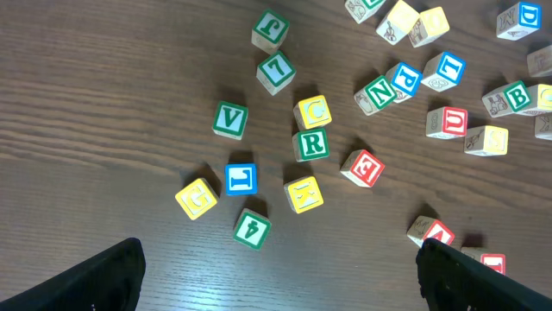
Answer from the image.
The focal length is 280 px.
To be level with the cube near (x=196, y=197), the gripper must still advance 6 in.
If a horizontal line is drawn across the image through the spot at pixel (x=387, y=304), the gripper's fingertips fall above it.
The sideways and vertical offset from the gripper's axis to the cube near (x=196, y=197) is 3 in to the left and 3 in down.
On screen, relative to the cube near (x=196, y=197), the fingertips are lower.
